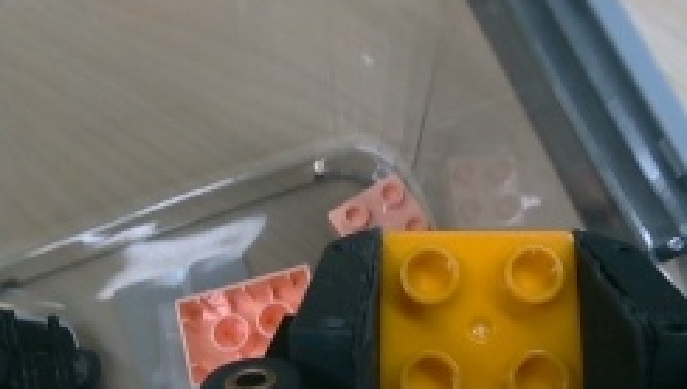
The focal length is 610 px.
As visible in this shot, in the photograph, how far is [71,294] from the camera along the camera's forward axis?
251 millimetres

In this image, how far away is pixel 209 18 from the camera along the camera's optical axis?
0.991 ft

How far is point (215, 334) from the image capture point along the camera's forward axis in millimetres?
217

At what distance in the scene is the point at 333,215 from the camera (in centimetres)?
23.9

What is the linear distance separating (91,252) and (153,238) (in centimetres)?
2.4

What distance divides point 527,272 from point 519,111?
71 millimetres

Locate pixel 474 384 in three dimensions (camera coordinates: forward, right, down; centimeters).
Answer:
(9.0, 2.0, 2.9)

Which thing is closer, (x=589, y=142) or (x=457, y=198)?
(x=589, y=142)

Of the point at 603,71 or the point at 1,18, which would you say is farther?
the point at 1,18

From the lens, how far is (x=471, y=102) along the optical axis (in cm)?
18.0

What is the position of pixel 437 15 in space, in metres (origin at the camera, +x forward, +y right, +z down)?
(0.181, 0.028, -0.052)

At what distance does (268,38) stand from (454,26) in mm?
141

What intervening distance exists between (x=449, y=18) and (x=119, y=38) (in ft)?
0.594

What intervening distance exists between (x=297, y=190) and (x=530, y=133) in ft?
0.427

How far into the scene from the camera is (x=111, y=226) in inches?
10.28

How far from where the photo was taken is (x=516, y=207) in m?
0.174

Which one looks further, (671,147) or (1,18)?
(1,18)

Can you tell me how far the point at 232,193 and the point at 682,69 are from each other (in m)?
0.218

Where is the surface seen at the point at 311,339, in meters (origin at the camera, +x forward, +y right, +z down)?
(0.073, -0.004, 0.017)

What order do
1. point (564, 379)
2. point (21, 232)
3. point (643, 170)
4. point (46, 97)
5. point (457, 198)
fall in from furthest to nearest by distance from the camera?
point (46, 97)
point (21, 232)
point (457, 198)
point (643, 170)
point (564, 379)

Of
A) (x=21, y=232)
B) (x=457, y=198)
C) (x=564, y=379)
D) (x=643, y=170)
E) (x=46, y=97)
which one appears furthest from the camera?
(x=46, y=97)

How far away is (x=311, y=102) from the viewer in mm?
282

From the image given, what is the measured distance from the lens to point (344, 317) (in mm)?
75
